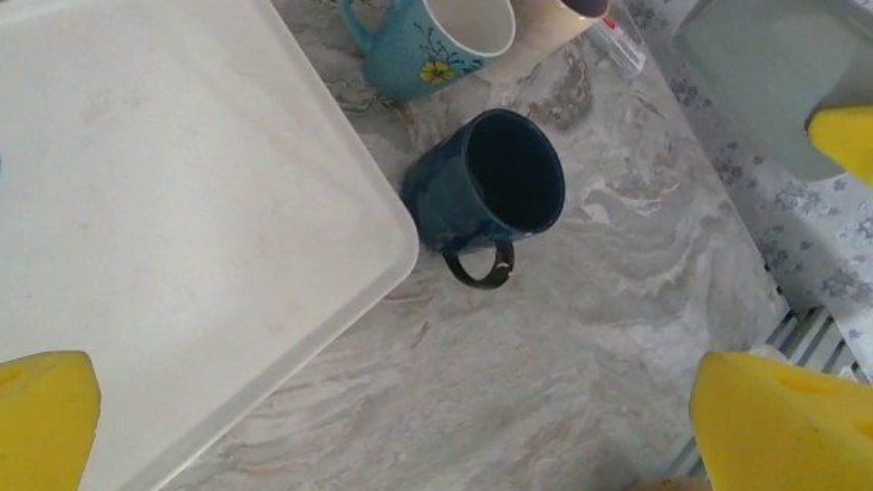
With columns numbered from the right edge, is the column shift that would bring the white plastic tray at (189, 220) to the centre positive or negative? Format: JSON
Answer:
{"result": "negative"}
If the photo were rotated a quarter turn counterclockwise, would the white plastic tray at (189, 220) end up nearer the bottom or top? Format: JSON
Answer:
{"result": "bottom"}
